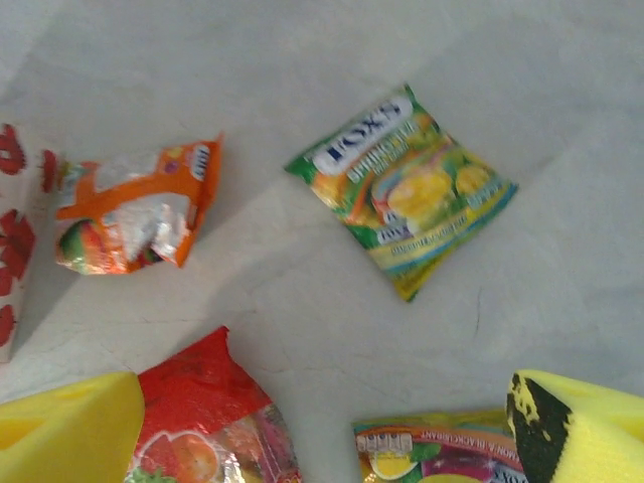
Operator: If the image is rotated 180 degrees, which side of the yellow-green fruit-print pouch near (410,191) does the orange candy pouch near (131,213) end up on: right or left? Return JSON.
Robot: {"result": "right"}
Operator: Which half of the picture would contain the orange candy pouch near (131,213), right or left, after a flip that keeps the top and bottom edges where they are? Return JSON.
Robot: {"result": "right"}
